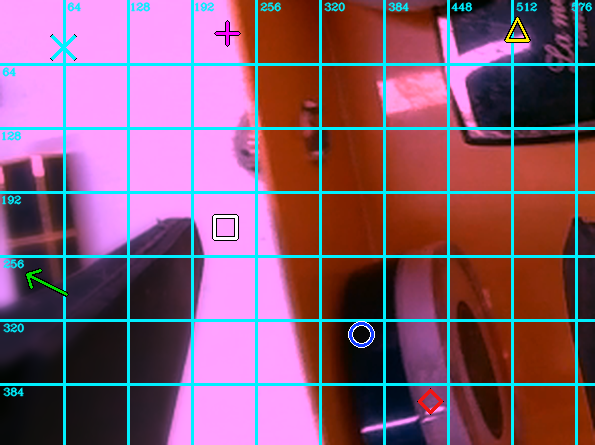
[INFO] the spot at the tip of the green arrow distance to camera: 37 centimetres
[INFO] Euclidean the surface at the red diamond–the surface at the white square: 20 centimetres
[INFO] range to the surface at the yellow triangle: 20 centimetres
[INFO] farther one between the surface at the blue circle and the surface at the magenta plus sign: the surface at the magenta plus sign
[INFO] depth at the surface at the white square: 36 centimetres
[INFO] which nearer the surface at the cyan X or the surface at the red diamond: the surface at the red diamond
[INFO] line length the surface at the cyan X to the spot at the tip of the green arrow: 10 centimetres
